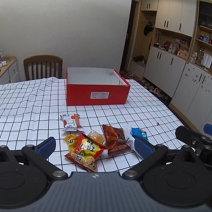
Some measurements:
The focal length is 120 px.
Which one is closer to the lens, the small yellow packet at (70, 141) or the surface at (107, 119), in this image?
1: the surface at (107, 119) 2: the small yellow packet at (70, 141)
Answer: 2
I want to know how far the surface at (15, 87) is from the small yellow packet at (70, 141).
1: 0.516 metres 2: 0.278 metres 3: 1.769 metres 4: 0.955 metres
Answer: 1
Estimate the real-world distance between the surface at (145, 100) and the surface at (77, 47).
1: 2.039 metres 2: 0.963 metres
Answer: 2
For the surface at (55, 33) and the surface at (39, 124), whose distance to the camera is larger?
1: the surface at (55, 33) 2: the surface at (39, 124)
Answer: 1
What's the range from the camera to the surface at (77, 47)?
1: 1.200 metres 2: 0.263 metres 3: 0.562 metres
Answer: 1
